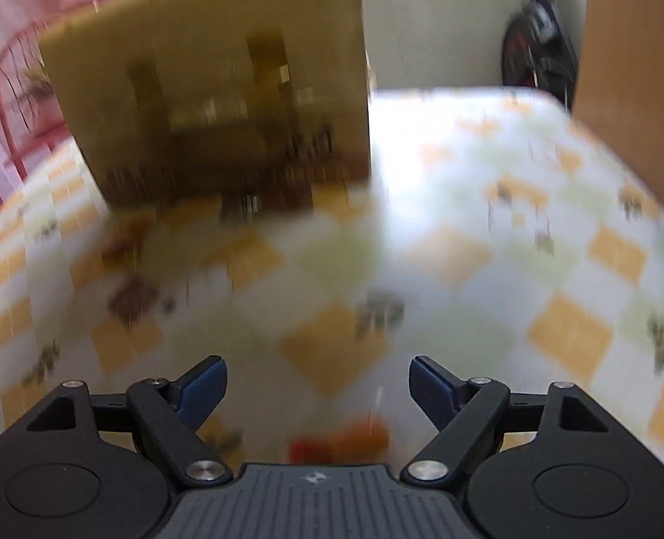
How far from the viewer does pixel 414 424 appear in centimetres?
19.2

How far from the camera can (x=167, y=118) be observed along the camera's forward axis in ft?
0.967

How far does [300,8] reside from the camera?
23.0 centimetres

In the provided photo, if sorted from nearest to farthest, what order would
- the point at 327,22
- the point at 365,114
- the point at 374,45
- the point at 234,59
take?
the point at 327,22 < the point at 234,59 < the point at 365,114 < the point at 374,45

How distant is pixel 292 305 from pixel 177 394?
6.68 inches

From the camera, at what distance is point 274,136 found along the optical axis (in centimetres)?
31.0

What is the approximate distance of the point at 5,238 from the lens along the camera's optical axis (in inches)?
15.08

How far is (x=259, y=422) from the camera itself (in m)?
0.202

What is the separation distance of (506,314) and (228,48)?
284 mm

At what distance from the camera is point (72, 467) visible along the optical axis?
0.048 metres

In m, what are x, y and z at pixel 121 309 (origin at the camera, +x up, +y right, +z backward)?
(-0.033, -0.172, -0.274)

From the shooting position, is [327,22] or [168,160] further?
[168,160]

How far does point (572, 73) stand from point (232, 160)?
1.110 m

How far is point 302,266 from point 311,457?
0.145 meters

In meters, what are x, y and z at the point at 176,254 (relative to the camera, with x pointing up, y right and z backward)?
(0.014, -0.137, -0.315)

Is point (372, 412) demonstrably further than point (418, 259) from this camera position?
No

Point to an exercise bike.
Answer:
(541,49)

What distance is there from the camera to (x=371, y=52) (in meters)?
1.490
